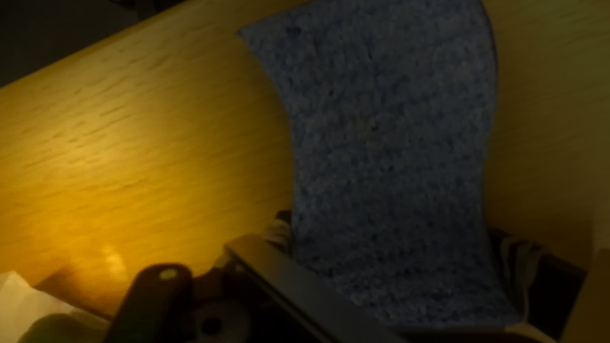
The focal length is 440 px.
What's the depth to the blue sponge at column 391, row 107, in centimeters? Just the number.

13.1

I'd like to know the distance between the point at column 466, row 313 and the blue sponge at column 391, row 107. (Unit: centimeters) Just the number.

6.9

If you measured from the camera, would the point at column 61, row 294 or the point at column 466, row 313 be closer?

point at column 466, row 313

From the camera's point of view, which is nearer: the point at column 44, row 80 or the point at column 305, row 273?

point at column 305, row 273

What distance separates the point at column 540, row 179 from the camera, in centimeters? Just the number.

15.0

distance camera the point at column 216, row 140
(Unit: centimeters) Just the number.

16.2

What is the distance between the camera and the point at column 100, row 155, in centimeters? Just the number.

17.0

